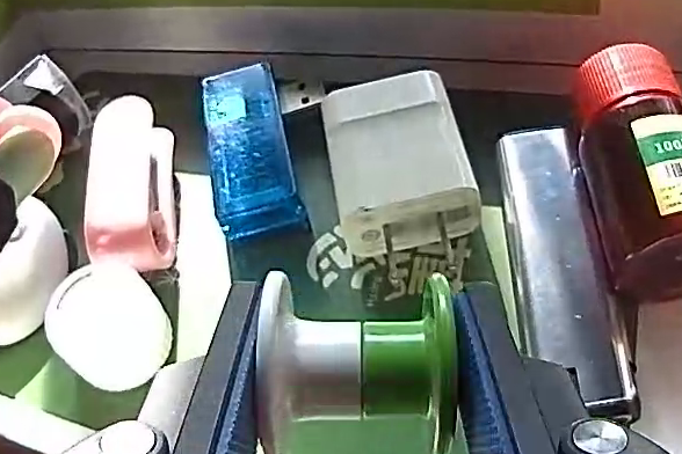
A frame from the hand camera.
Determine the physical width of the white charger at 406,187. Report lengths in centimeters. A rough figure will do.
3cm.
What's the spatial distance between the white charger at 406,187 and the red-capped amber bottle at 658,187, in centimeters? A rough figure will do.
6cm.
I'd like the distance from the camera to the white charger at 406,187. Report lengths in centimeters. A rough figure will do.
16cm.
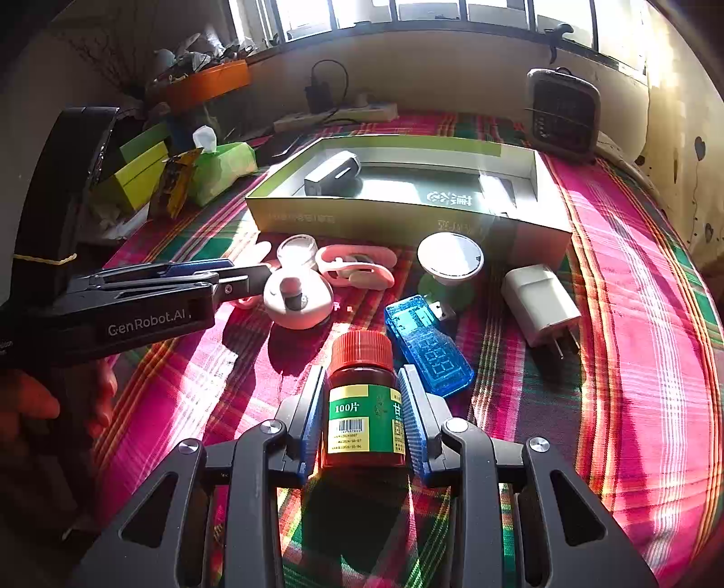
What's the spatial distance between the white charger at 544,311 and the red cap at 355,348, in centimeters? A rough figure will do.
9cm.
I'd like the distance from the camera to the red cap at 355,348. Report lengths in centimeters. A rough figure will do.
11cm.
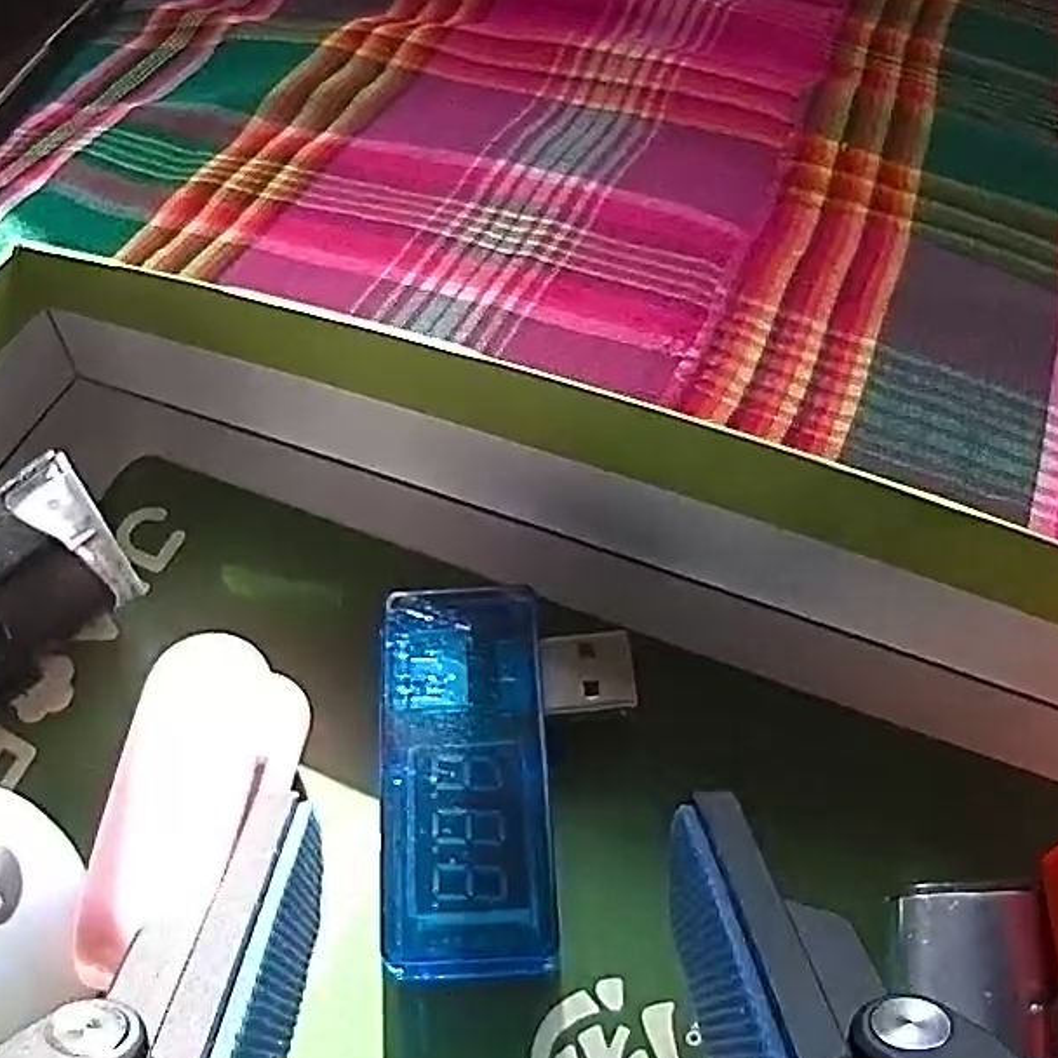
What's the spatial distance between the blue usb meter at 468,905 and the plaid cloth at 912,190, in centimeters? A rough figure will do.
19cm.
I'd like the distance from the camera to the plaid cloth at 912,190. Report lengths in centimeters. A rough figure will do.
22cm.
